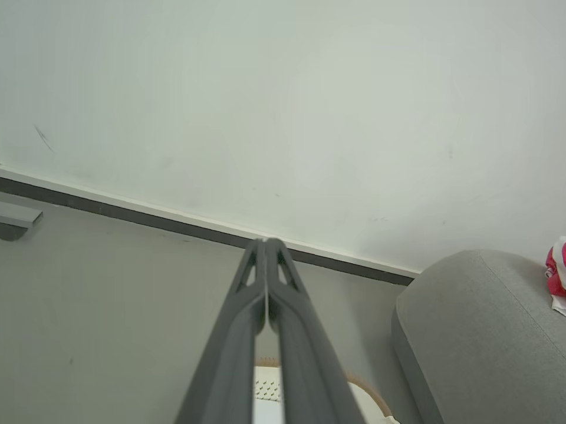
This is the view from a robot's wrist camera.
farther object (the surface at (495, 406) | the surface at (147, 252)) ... The surface at (147, 252)
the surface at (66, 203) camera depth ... 66.4 cm
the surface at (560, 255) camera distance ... 48.5 cm
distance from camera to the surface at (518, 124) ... 68.0 cm
